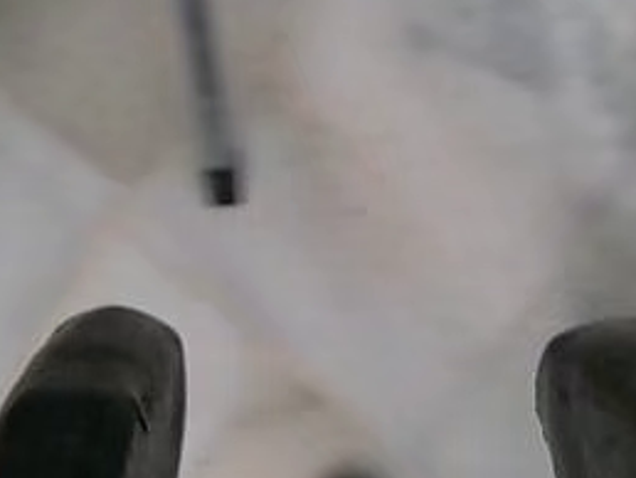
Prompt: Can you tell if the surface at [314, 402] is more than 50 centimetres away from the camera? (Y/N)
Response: Y

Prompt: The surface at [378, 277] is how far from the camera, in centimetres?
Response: The depth is 67.7 centimetres.

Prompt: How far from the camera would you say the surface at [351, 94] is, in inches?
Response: It's about 27.5 inches away.

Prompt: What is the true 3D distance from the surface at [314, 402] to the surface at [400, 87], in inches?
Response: Best guess: 8.9 inches.

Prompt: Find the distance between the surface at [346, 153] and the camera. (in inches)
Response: The surface at [346, 153] sits about 27.2 inches away.

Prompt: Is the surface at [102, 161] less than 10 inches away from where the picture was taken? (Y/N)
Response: N

